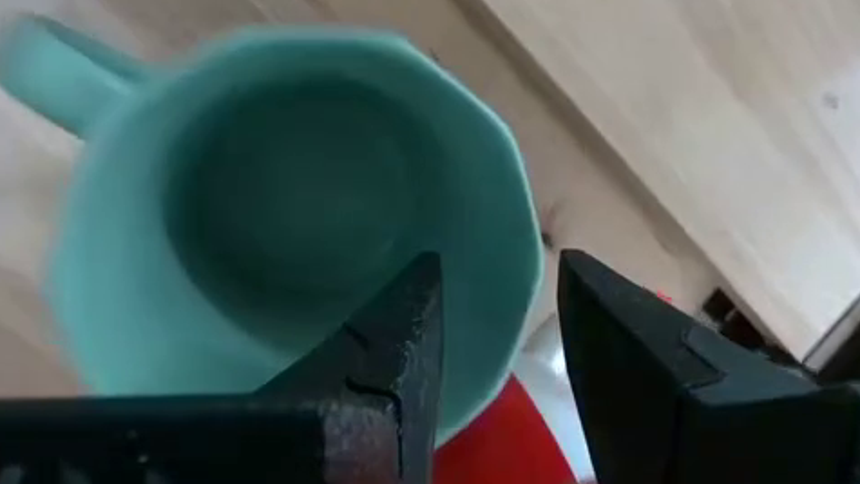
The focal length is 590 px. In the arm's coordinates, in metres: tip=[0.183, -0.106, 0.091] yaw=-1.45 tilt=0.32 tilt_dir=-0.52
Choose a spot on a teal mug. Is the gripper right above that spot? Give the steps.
Teal mug: pixel (286, 227)
Spot straight below the gripper: (478, 249)
Error right in the picture ~ -0.045 m
Error up in the picture ~ -0.003 m
Picture right, in the arm's axes = (cos(yaw), sin(yaw)) = (cos(-1.45), sin(-1.45)) = (0.121, -0.993)
Picture up, in the arm's axes = (-sin(yaw), cos(yaw)) = (0.993, 0.121)
Move = error right * picture right + error up * picture up = -0.045 * (0.121, -0.993) + (-0.003) * (0.993, 0.121) = (-0.008, 0.044) m
Goal = tip + move = (0.183, -0.106) + (-0.008, 0.044) = (0.175, -0.062) m
Distance to move = sqrt((-0.008)**2 + 0.044**2) = 0.045 m
Lined up (within 0.02 m)? 0.045 >= 0.02, so no
